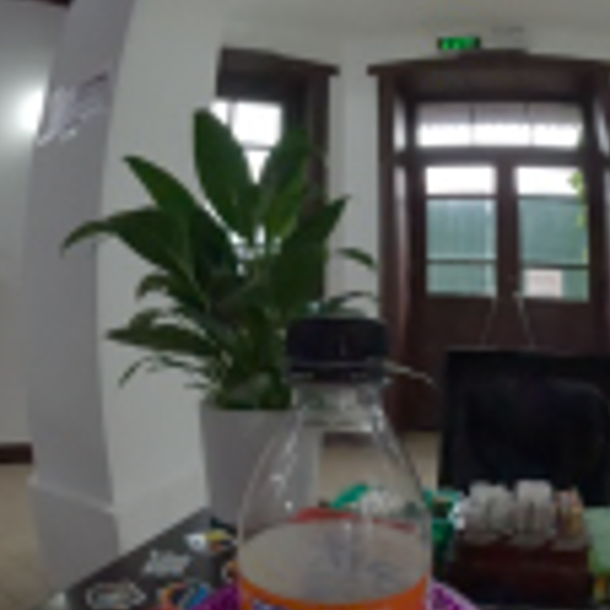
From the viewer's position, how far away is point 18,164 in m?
3.146

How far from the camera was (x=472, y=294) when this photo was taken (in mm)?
4032

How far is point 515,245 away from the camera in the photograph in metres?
3.840

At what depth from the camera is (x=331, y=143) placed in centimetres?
401.2

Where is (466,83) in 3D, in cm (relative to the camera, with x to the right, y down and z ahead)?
(136.5, -201.8, 366.2)

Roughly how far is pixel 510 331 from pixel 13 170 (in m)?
4.400

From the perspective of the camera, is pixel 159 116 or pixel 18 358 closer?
pixel 159 116

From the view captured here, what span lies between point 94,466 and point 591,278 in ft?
12.763

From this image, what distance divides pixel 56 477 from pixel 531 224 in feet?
12.900

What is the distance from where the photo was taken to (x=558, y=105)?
3.532 metres

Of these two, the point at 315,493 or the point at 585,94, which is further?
the point at 585,94

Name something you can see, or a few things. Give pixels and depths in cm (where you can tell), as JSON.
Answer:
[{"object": "dark box", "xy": [537, 434]}, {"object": "clear plastic bottle", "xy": [331, 585]}, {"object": "wooden double door", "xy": [504, 191], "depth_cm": 384.8}]

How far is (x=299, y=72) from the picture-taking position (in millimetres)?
3939

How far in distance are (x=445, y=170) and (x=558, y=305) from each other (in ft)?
5.157

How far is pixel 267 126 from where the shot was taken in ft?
13.631

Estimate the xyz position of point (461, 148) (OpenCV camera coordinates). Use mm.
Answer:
(1383, -1476, 3982)

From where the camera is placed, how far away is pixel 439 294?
13.656ft

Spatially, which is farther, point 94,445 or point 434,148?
point 434,148
